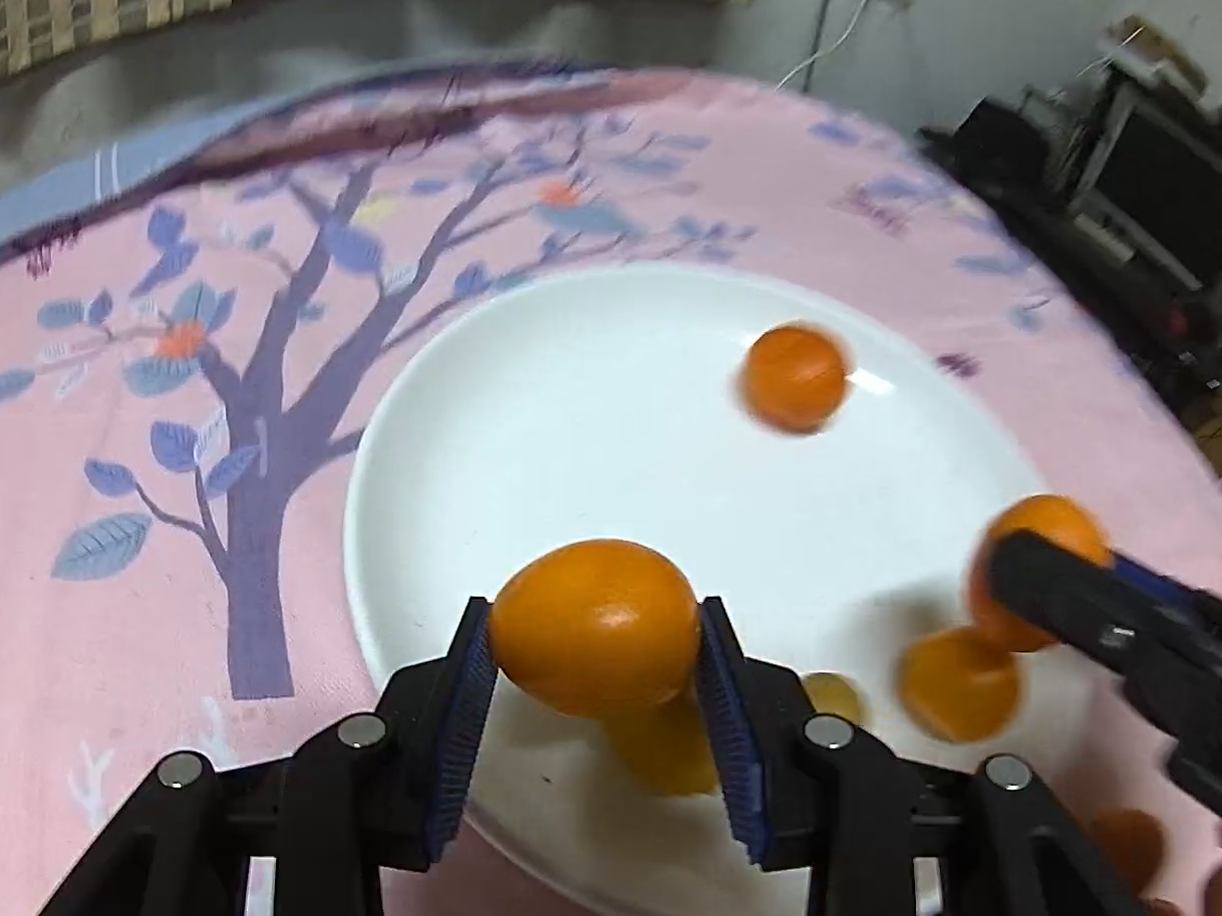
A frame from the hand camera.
In a left-right mirrored copy of the photo, which side of the smooth orange-yellow fruit located at x=954, y=679 is the orange located at x=598, y=625 on, right or left?
=> Right
Suppose a laser rangefinder on the camera measures both. Which reflection returns later, the orange located at x=598, y=625 or the smooth orange-yellow fruit located at x=954, y=679?
=> The smooth orange-yellow fruit
Were both items moved onto the same ray from the camera without changing their distances, which would be the occluder, the smooth orange-yellow fruit located at x=954, y=679 or the orange located at x=598, y=625?
=> The orange
Name the side of the orange located at x=598, y=625 where the smooth orange-yellow fruit located at x=954, y=679 isn't, left or right.
=> Left
